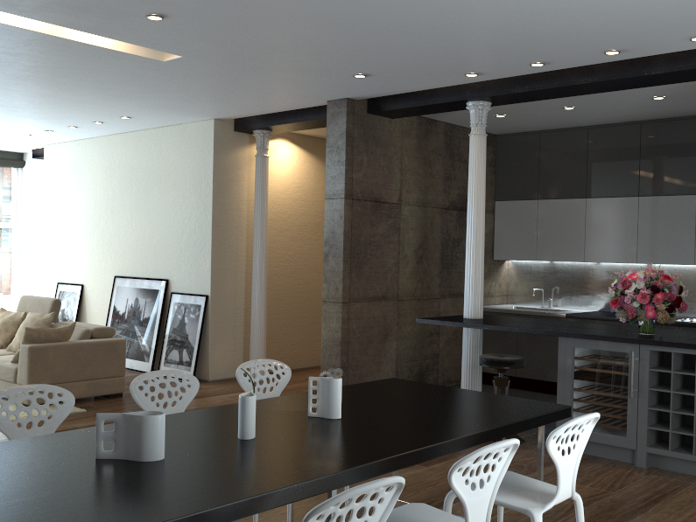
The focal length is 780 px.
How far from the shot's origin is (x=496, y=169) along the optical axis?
944cm

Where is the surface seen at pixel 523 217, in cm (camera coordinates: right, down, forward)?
(209, -52, 918)

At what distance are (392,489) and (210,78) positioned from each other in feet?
16.8

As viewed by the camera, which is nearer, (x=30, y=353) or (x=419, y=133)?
(x=30, y=353)

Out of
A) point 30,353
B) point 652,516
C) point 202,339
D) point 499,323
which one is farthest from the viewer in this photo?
point 202,339

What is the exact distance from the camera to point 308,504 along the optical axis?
461 cm

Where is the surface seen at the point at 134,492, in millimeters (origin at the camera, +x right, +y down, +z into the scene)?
(-667, 724, 2431)

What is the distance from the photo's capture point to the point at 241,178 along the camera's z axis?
9161mm

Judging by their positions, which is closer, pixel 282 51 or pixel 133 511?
pixel 133 511

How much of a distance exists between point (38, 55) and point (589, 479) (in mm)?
5202

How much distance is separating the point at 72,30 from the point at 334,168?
2767 mm

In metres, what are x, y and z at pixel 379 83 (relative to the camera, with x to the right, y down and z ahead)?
(0.28, -1.56, 6.81)

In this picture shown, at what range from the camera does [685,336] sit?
228 inches

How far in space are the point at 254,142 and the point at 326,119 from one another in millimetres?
1488

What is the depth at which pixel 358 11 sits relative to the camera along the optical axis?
482cm

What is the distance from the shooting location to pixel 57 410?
3.73 metres

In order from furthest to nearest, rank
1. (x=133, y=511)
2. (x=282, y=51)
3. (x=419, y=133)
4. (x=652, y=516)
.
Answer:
(x=419, y=133) → (x=282, y=51) → (x=652, y=516) → (x=133, y=511)

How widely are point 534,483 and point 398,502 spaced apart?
1.24 metres

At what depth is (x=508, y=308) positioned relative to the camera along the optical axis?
9.36m

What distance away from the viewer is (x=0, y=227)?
12432 mm

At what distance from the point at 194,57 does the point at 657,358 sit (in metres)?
4.18

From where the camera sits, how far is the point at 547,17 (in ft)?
15.8

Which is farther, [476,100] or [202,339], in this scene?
[202,339]
